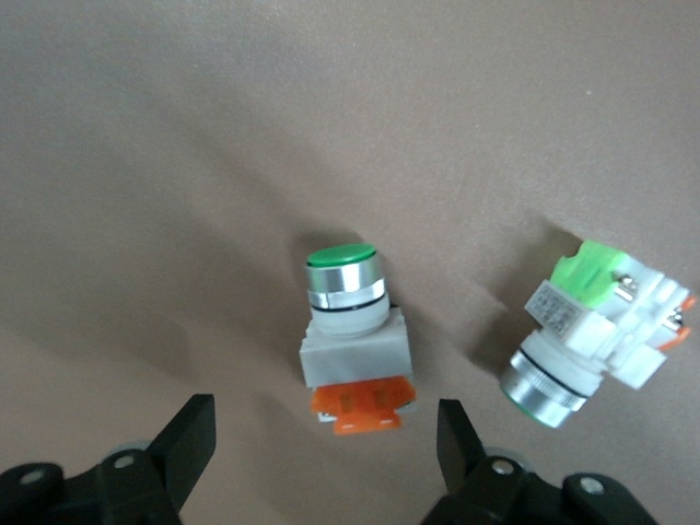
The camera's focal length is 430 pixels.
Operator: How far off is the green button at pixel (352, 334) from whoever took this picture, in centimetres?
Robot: The green button at pixel (352, 334) is at a depth of 14.2 centimeters.
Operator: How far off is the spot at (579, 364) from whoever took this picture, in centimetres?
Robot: The spot at (579, 364) is at a depth of 13.9 centimeters.
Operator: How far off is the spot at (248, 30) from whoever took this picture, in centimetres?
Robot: The spot at (248, 30) is at a depth of 14.5 centimeters.
